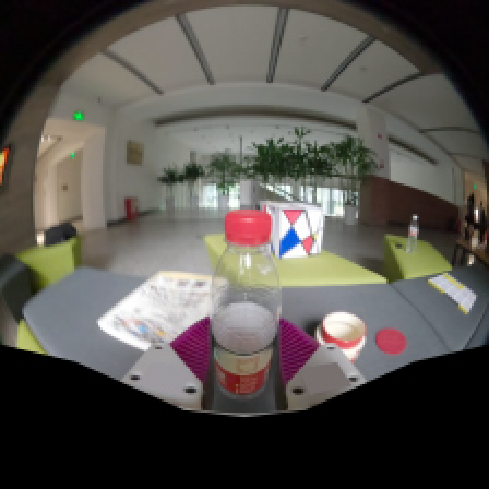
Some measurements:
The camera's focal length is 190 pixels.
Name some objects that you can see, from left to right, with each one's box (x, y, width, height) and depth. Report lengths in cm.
1. newspaper: [98, 273, 114, 78], 42.1 cm
2. red fire extinguisher box: [124, 196, 14, 24], 413.1 cm
3. framed picture: [127, 140, 17, 26], 406.8 cm
4. green potted plant: [157, 166, 24, 44], 553.5 cm
5. green potted plant: [183, 162, 22, 45], 551.1 cm
6. green bench: [203, 234, 183, 52], 67.4 cm
7. green potted plant: [205, 153, 35, 54], 549.7 cm
8. colorful geometric box: [260, 201, 63, 57], 75.2 cm
9. white red cup: [317, 312, 50, 50], 26.7 cm
10. green potted plant: [332, 135, 48, 90], 321.1 cm

